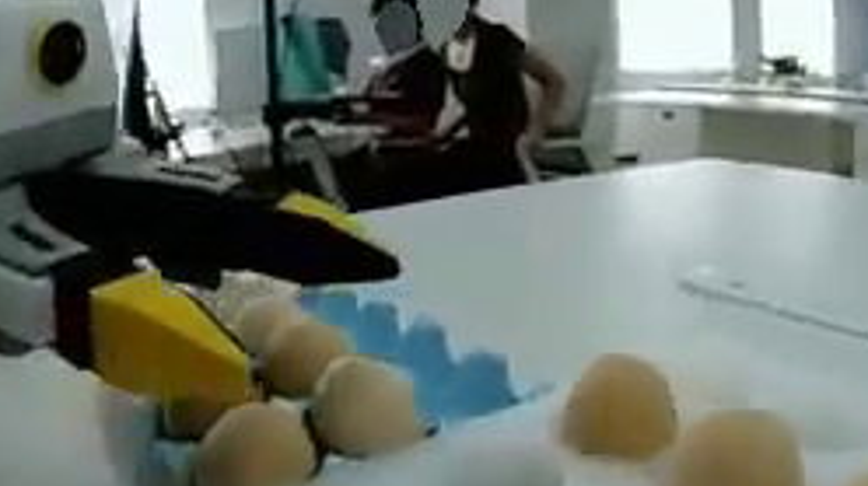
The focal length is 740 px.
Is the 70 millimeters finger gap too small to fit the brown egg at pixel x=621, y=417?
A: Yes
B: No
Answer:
B: No
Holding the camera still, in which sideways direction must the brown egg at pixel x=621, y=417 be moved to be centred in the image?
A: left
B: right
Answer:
A: left
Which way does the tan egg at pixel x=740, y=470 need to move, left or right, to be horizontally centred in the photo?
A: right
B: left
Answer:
B: left
